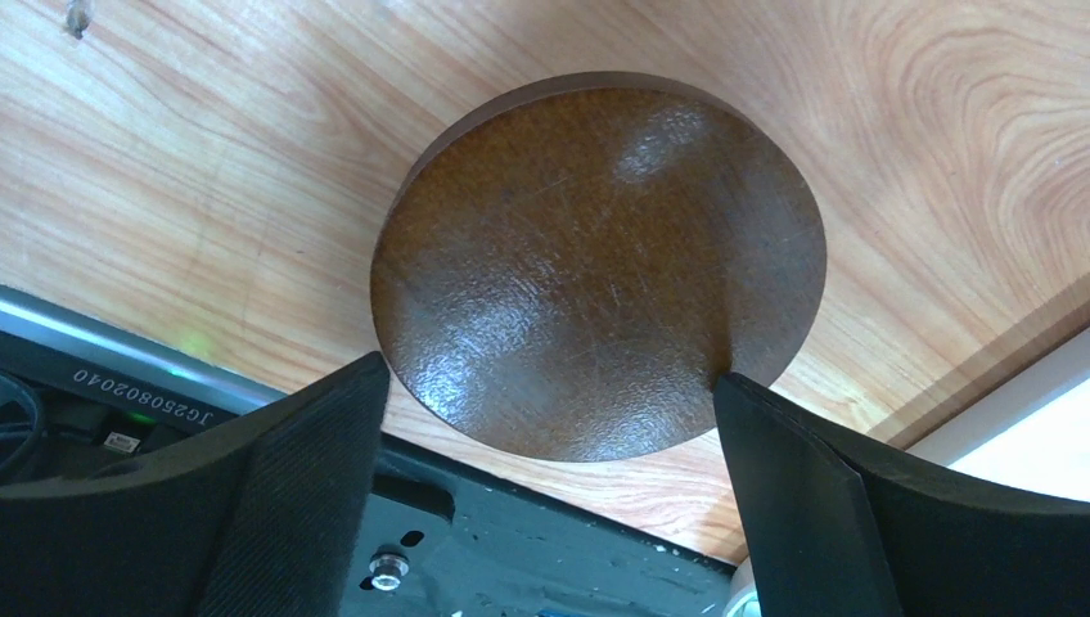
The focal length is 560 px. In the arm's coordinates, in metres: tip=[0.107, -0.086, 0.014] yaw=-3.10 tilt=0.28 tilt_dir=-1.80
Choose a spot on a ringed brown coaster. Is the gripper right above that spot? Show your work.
Ringed brown coaster: at (599, 262)
Where the gripper would land: (552, 383)
Gap right in the picture ≈ 0.010 m
Gap up in the picture ≈ 0.038 m
Picture right, in the arm's axes = (cos(yaw), sin(yaw)) = (cos(-3.10), sin(-3.10)) = (-0.999, -0.042)
Picture up, in the arm's axes = (-sin(yaw), cos(yaw)) = (0.042, -0.999)
Move = gap right * picture right + gap up * picture up = 0.010 * (-0.999, -0.042) + 0.038 * (0.042, -0.999) = (-0.008, -0.038) m
Target = tip + move = (0.107, -0.086) + (-0.008, -0.038) = (0.099, -0.124) m
Distance to move = sqrt((-0.008)^2 + (-0.038)^2) = 0.039 m
Lined up (within 0.02 m)? 0.039 >= 0.02, so no
